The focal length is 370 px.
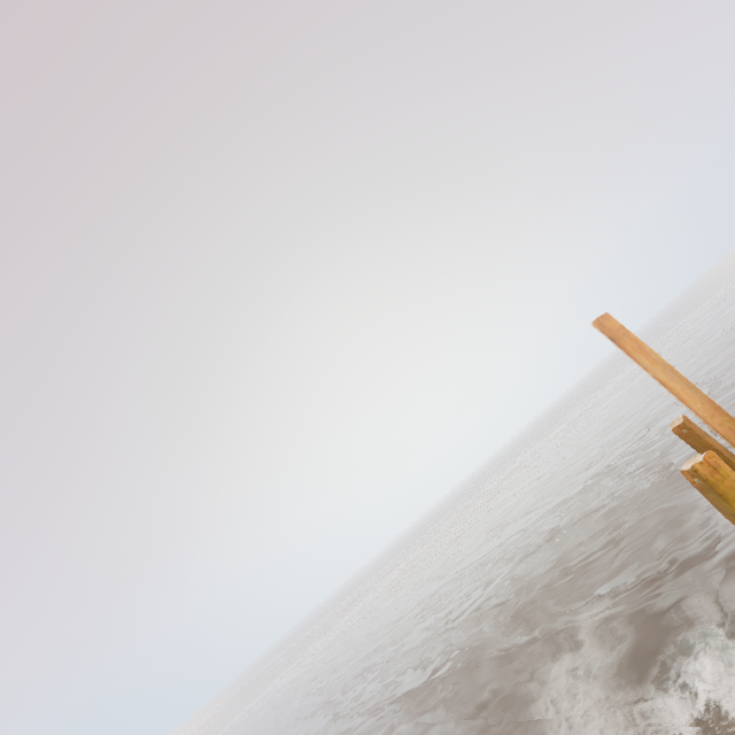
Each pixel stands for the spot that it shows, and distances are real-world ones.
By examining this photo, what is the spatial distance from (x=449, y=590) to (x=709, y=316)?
59.5 m

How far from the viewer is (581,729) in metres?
8.10

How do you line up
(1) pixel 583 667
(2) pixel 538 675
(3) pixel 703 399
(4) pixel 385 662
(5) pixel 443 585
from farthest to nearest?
1. (5) pixel 443 585
2. (4) pixel 385 662
3. (2) pixel 538 675
4. (1) pixel 583 667
5. (3) pixel 703 399

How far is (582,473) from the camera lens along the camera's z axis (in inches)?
1140

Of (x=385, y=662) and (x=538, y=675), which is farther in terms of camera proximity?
(x=385, y=662)

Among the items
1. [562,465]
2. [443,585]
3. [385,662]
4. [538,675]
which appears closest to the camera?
[538,675]

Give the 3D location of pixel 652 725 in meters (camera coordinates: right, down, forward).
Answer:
(5.25, 6.58, 6.76)

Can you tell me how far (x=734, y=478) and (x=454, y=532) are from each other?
6288 centimetres

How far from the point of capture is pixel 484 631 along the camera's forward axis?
16.8 meters

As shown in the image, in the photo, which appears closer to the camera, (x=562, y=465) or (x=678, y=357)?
(x=562, y=465)

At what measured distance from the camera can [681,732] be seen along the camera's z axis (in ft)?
20.0

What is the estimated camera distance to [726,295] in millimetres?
63656

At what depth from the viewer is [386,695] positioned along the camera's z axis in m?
19.0

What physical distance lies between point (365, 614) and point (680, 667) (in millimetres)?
55930

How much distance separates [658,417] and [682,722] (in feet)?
84.4

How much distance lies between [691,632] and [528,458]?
74.2 m

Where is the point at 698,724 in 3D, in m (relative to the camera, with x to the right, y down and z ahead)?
(5.38, 5.79, 5.96)

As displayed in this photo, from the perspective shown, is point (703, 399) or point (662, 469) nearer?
point (703, 399)

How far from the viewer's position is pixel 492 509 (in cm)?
5088

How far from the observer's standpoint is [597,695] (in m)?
8.60

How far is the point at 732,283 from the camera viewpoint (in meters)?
76.7

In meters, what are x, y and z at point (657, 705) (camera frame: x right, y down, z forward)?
(5.70, 6.65, 7.23)

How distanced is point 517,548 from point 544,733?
17.0 m
